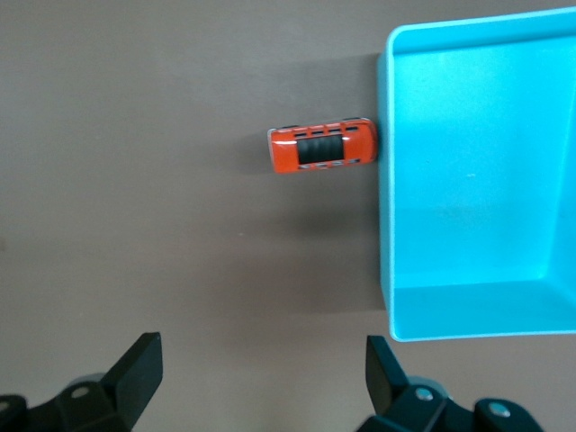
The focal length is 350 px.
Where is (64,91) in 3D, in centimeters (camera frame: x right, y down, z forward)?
(-27.3, -15.3, 41.7)

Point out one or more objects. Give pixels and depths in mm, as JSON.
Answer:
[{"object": "bus", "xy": [323, 148], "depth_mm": 364}, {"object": "box", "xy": [468, 180], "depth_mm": 429}]

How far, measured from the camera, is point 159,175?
445 mm

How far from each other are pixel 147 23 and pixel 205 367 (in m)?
0.48

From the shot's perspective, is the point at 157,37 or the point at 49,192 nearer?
the point at 157,37

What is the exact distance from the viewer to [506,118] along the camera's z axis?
1.327 feet

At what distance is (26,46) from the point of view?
403 millimetres

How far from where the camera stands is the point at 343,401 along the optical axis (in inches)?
21.58

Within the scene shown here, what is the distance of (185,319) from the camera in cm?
51.2

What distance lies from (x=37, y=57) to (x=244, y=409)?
572 millimetres

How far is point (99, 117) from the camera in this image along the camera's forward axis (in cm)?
42.5

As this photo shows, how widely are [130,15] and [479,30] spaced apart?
363 mm

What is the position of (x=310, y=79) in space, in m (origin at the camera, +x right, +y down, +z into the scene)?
(0.024, -0.159, 0.401)

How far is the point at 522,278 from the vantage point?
18.37 inches

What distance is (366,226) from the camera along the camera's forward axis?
0.45 metres

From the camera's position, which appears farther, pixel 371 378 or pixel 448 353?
pixel 448 353

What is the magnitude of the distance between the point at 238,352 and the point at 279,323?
0.08 m

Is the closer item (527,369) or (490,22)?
(490,22)
